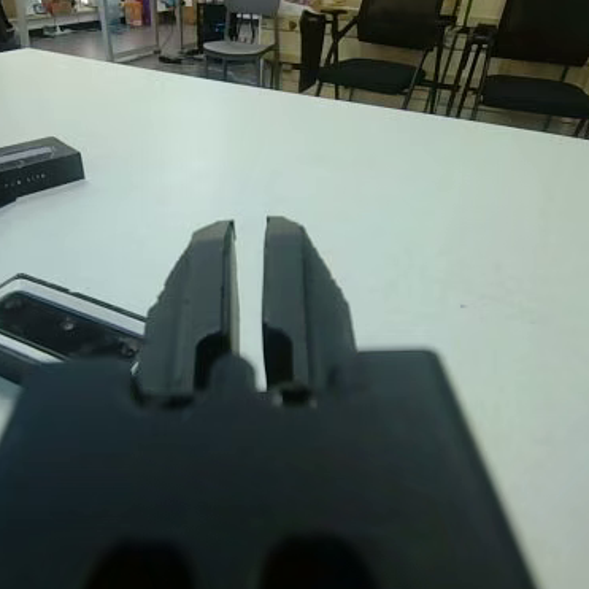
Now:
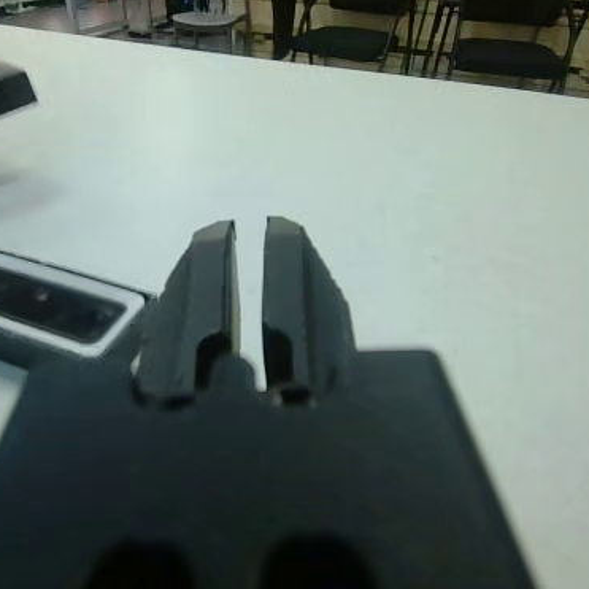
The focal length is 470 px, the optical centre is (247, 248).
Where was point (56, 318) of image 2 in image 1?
[81, 349]
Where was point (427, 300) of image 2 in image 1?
[450, 349]
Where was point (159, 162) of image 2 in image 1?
[186, 193]
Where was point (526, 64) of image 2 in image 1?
[554, 102]
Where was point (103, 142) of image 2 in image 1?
[133, 170]
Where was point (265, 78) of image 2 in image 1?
[289, 110]
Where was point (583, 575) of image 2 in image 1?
out of view
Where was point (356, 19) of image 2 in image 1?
[384, 53]
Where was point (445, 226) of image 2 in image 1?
[469, 271]
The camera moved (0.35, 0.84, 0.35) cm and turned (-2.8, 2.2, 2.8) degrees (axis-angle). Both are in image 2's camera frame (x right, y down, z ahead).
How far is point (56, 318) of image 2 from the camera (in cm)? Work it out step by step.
Match in image 1: (81, 349)
Lens distortion: small
Corrected for the turn = (81, 349) rotated by (2.8, -2.2, -2.8) degrees = (67, 335)
Parallax in y = 335 - 318 = 17 px
Pixels from centre = 335 - 248 = 87 px
Depth = (focal length * move down - pixels from centre * move ahead) / parallax = (470 * 0.84 - 87 * 0.35) / 17 = (394.8 - 30.45) / 17 = 364.35 / 17 = 21.4 cm
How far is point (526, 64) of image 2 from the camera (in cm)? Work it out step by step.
Match in image 1: (554, 102)
Lens distortion: small
Corrected for the turn = (554, 102) rotated by (2.8, -2.2, -2.8) degrees = (526, 66)
Parallax in y = 66 - 64 = 2 px, too small to triangulate
Estimated depth ~ 201.5 cm
